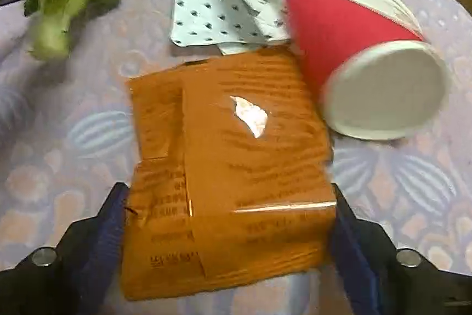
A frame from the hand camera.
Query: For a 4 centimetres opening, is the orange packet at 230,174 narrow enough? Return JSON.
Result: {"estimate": false}
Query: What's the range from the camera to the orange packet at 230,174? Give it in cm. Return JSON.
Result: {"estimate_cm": 10.4}
